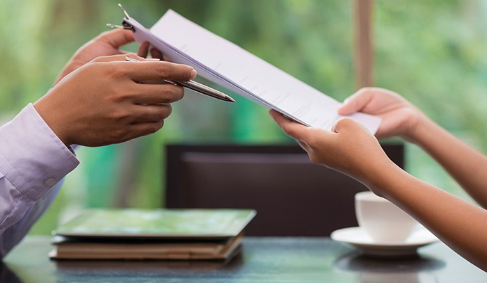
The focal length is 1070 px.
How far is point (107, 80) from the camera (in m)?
1.12
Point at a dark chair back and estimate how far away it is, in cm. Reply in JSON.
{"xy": [266, 186], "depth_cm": 173.5}
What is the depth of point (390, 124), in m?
1.44
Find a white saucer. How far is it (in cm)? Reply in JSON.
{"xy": [383, 247], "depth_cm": 131.8}
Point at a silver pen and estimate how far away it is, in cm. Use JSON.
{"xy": [196, 87], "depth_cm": 116.4}
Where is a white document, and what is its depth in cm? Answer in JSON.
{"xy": [244, 72], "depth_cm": 132.7}
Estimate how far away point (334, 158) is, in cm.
120.5
